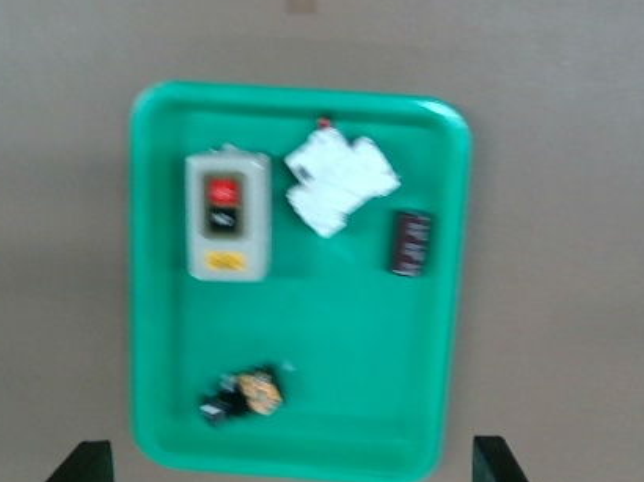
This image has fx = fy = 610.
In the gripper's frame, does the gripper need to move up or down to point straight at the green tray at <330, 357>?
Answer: Shift down.
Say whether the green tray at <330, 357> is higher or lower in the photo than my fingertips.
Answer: In the photo, the green tray at <330, 357> appears higher than the fingertips.
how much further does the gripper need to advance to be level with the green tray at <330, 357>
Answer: Around 0.361 m forward.
